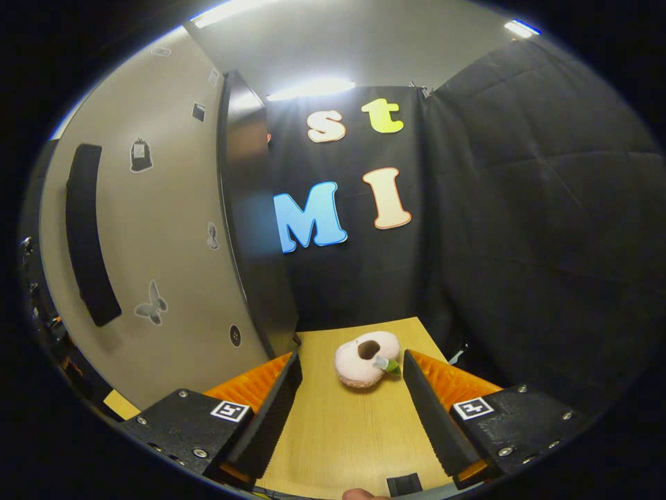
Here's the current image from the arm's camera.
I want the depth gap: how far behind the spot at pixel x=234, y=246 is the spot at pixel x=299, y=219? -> 566mm
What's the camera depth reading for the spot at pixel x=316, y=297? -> 933mm
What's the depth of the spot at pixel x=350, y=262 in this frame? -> 928mm
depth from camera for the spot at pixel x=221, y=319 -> 301mm
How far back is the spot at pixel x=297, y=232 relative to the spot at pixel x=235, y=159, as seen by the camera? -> 547mm
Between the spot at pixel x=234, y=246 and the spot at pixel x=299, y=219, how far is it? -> 585mm
